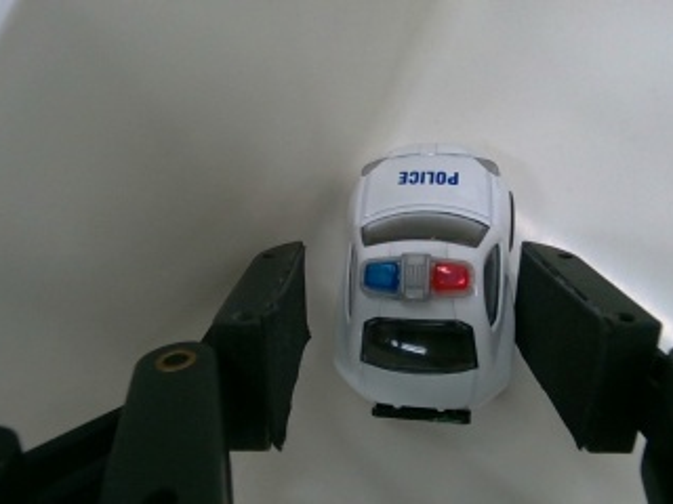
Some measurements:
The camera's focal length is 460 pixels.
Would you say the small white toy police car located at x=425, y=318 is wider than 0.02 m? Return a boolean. true
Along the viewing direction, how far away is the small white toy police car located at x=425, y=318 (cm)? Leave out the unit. 8.5
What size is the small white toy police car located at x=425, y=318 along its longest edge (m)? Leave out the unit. 0.053
